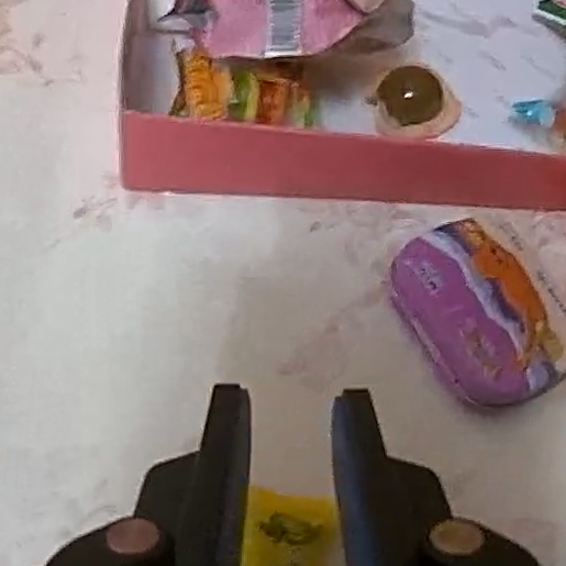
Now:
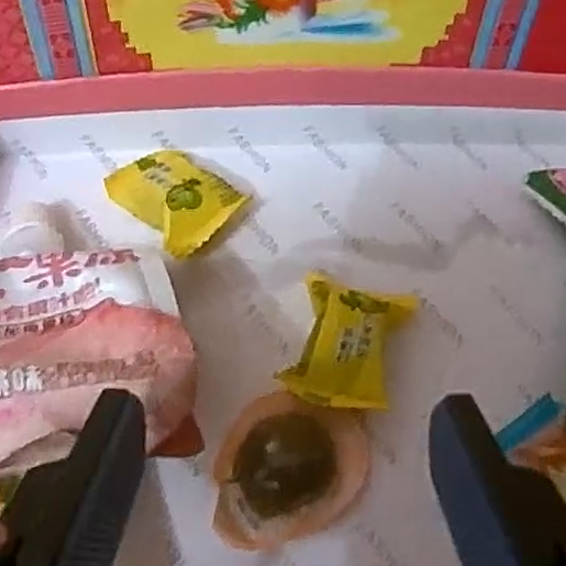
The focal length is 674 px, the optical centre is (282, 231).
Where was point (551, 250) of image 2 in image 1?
[554, 41]
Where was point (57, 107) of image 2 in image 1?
out of view
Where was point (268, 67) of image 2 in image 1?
out of view
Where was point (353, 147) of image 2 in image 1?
out of view
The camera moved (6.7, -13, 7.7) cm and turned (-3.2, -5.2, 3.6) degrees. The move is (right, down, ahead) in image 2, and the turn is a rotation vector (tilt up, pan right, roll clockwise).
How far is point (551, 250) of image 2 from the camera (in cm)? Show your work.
Same point in image 1: (554, 41)
Lens distortion: too large to triangulate
Depth ≈ 21.9 cm
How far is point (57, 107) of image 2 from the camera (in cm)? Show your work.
Same point in image 1: out of view, so can't triangulate
Depth ≈ 22.1 cm
